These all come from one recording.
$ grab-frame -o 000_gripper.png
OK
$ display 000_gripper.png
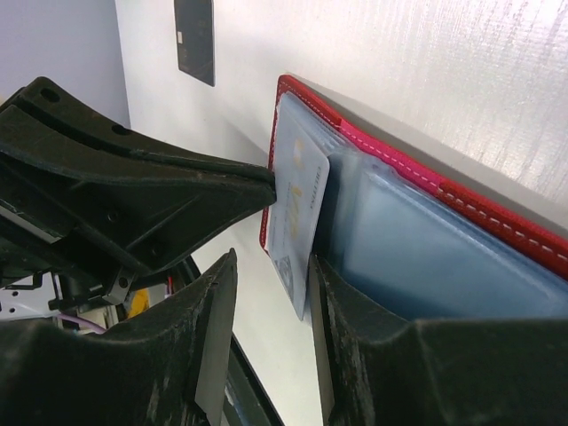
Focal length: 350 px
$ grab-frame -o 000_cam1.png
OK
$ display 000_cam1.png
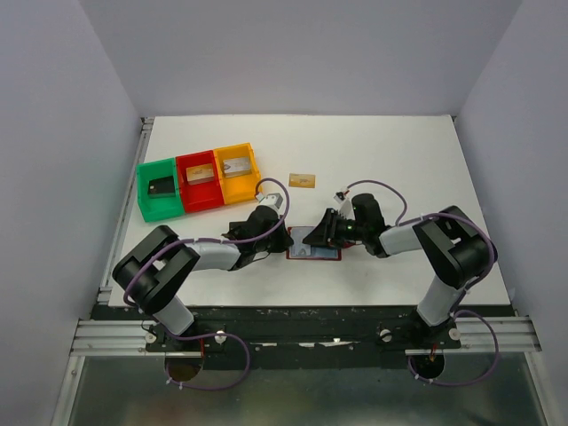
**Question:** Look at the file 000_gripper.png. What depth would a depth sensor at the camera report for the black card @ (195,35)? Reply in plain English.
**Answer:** It's roughly 25.1 cm from the lens.

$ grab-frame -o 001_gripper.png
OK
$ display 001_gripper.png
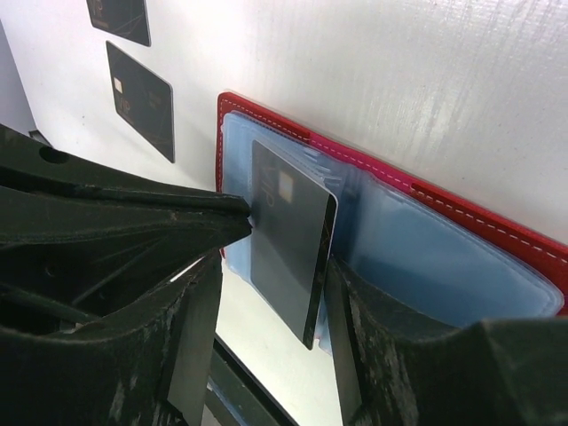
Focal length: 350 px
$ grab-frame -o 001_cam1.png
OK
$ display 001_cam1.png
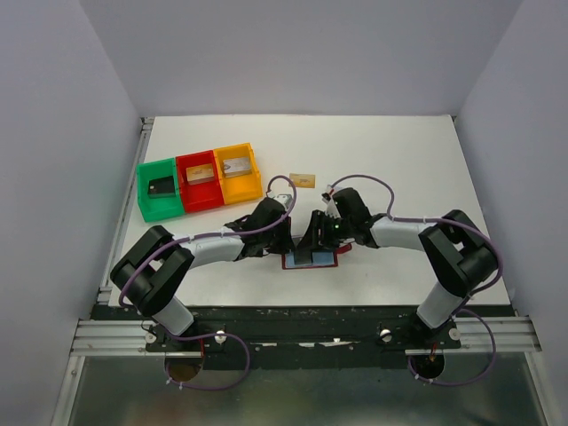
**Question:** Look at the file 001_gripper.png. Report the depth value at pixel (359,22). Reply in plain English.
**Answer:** I'd estimate 10.5 cm.

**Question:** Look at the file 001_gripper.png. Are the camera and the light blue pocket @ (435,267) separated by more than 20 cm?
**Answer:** No.

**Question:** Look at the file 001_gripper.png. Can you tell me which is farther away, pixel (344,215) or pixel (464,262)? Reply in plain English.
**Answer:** Pixel (344,215) is further away.

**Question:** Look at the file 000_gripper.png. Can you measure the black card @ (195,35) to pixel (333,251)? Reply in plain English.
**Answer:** Around 20.1 cm.

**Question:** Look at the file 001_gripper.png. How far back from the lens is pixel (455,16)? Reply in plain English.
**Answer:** About 8.7 cm from the camera.

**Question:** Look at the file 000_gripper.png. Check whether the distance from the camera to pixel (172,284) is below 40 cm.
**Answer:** No.

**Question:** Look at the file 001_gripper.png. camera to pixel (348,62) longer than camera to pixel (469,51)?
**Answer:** Yes.

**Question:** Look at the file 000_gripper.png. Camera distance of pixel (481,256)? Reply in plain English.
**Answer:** Its depth is about 8.4 cm.

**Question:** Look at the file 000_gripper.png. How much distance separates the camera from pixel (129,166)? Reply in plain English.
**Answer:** Pixel (129,166) sits about 15.6 cm away.

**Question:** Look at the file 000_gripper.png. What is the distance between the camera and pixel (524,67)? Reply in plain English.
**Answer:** Roughly 7.8 cm from the viewpoint.

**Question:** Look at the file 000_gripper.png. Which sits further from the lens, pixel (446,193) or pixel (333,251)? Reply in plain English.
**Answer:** I think pixel (333,251).

